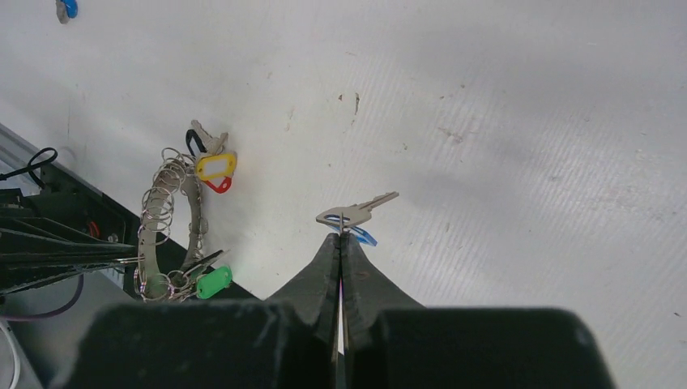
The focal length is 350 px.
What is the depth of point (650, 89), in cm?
20.8
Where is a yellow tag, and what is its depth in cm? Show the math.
Position in the image: (215, 166)
Edges: (196, 170), (236, 163)
Size in the image = √((236 − 196)² + (170 − 163)²) = 41 px
Real size ≈ 4.1 cm
Distance = focal length × real size ÷ size in the image = 350 × 4.1 ÷ 41 = 35.0 cm
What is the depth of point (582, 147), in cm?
22.8
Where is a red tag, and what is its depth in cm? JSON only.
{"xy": [220, 188], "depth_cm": 36.3}
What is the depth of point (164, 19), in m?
0.371
